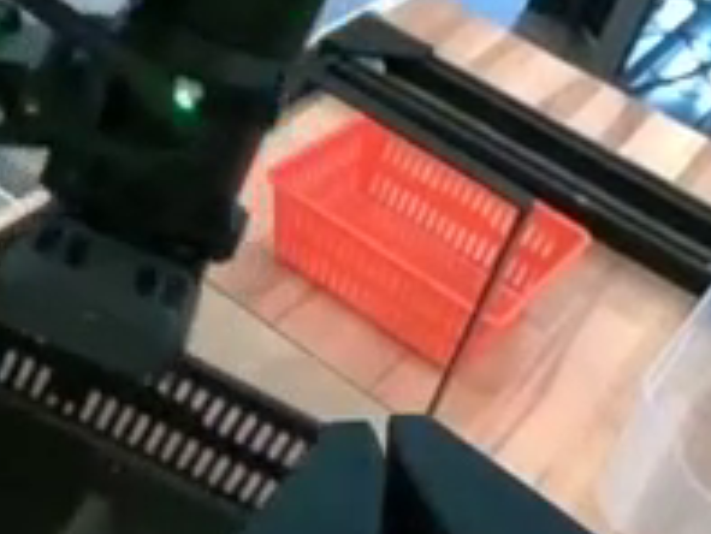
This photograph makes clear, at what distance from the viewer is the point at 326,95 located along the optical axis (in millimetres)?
808

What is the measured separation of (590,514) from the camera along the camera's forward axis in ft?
1.934

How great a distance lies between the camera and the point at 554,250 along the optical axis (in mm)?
668

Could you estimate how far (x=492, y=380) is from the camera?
2.106 feet

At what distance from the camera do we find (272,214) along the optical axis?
695mm

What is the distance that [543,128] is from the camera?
825 millimetres

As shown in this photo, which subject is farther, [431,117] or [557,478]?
[431,117]

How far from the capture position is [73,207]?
1.171 ft

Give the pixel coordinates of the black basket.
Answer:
(81, 474)

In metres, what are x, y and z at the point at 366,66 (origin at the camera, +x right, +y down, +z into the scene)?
(0.006, -0.142, 0.836)

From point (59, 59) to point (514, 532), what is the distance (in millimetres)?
304

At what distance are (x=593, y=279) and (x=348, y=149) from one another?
173 mm

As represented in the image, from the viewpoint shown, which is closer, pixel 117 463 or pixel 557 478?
pixel 117 463

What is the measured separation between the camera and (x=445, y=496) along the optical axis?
8.7 centimetres

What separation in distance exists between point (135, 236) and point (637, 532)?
342 millimetres

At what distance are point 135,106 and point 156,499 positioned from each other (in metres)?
0.174

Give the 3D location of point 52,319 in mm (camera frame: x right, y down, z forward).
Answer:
(-86, 15, 325)
